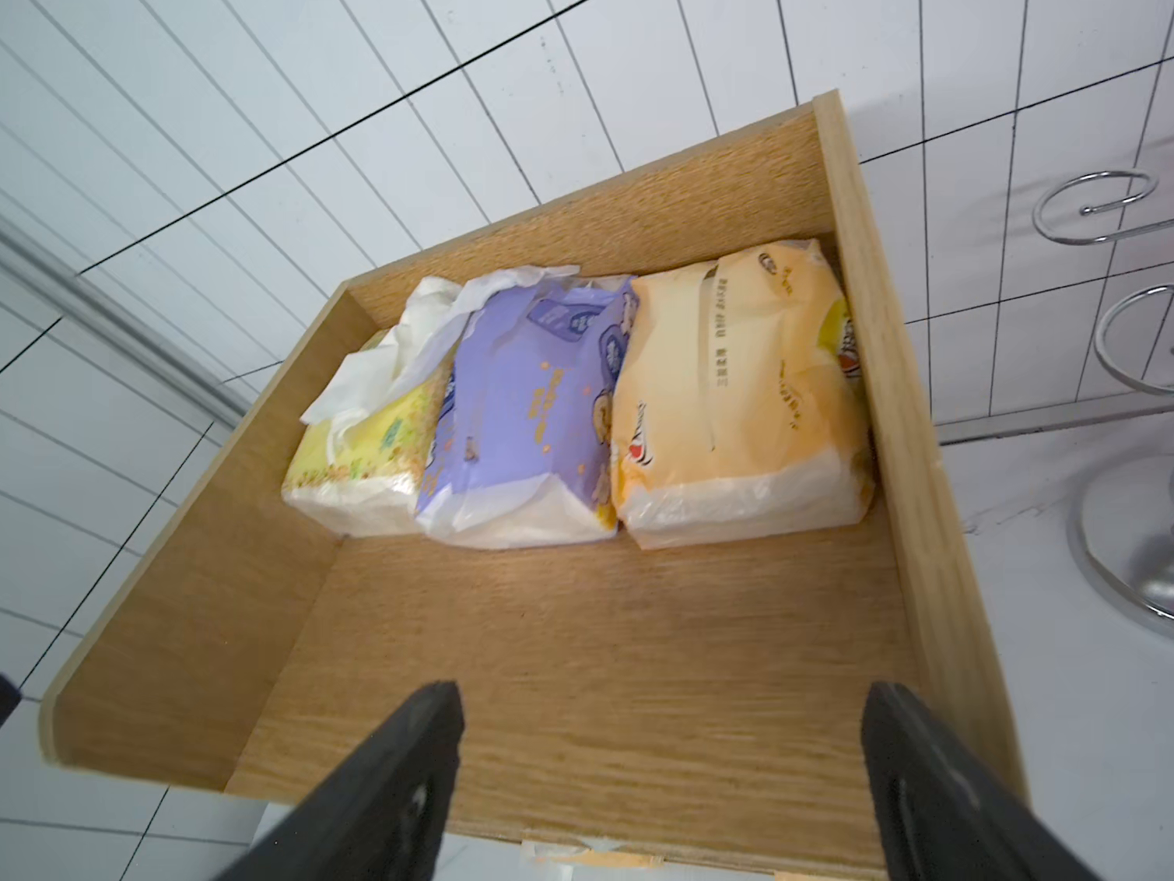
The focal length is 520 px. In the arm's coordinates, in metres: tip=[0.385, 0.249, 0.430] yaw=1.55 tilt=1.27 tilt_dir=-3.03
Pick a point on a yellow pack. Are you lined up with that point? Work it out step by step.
Yellow pack: at (741, 419)
Going straight down, the gripper lands at: (788, 814)
Error right in the picture: about 0.010 m (measured in the arm's xy plane; from this camera angle, the point appears left of the landing spot)
Error up in the picture: about 0.108 m
Picture right, in the arm's axes = (cos(yaw), sin(yaw)) = (cos(1.55), sin(1.55)) = (0.021, 1.000)
Picture up, in the arm's axes = (-sin(yaw), cos(yaw)) = (-1.000, 0.021)
Move = error right * picture right + error up * picture up = 0.010 * (0.021, 1.000) + 0.108 * (-1.000, 0.021) = (-0.108, 0.012) m
Goal = tip + move = (0.385, 0.249) + (-0.108, 0.012) = (0.277, 0.261) m
Length of the move = sqrt((-0.108)^2 + 0.012^2) = 0.109 m
Lined up (within 0.02 m)? 0.109 >= 0.02, so no
